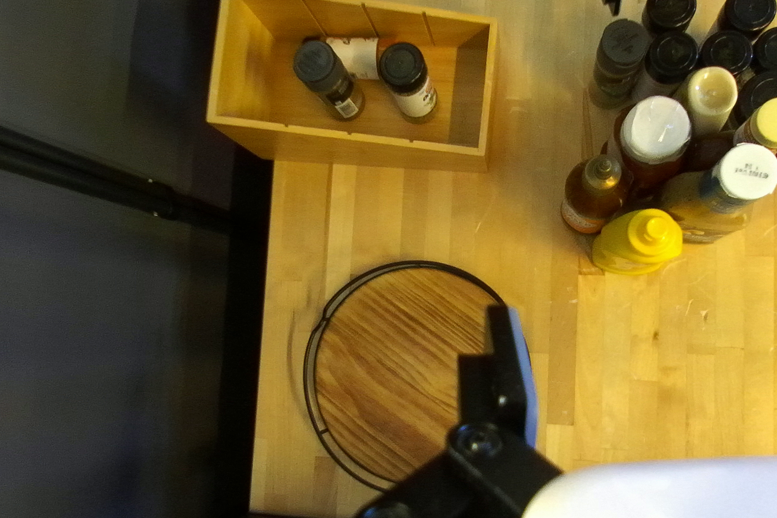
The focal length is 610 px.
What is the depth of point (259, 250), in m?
0.967
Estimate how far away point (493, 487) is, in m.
0.096
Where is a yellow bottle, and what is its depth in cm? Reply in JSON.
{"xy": [638, 240], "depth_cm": 51.7}
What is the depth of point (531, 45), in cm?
68.5
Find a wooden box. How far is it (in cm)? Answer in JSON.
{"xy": [252, 80], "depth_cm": 66.1}
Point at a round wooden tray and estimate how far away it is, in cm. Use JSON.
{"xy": [402, 321], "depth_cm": 65.4}
